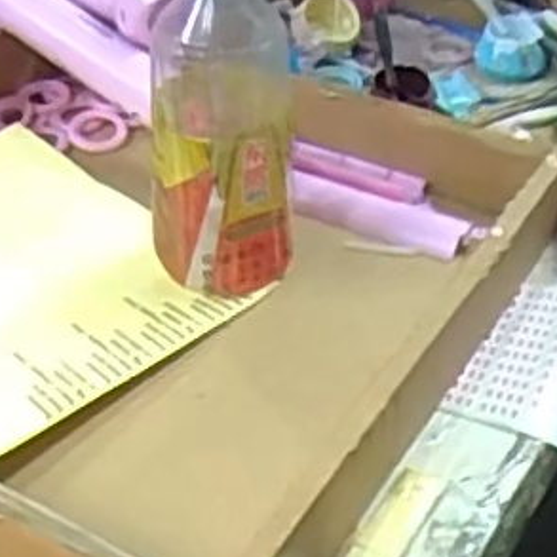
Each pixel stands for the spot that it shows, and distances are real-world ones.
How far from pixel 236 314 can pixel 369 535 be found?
149 mm

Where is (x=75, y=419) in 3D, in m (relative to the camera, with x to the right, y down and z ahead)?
(-0.092, 0.063, 0.505)

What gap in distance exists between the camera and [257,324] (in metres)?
0.57

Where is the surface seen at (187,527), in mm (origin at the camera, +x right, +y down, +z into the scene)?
(-39, 106, 480)

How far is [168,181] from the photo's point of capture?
0.56 meters

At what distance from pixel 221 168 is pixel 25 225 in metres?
0.15

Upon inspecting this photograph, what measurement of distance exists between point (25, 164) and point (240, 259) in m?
0.17

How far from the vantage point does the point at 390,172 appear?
0.65m

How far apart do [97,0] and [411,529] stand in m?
0.38

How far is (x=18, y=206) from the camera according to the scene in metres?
0.63

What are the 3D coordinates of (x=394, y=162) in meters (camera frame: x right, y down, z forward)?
(0.067, -0.067, 0.648)

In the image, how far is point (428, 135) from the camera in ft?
2.10

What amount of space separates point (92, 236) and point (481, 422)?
0.776 feet

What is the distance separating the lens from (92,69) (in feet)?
2.28

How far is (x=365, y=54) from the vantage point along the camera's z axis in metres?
0.78

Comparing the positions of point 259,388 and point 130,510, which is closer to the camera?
point 130,510

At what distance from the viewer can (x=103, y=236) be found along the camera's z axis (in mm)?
618

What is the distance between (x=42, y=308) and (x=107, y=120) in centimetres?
20.2

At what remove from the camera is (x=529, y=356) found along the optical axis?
56.0 cm
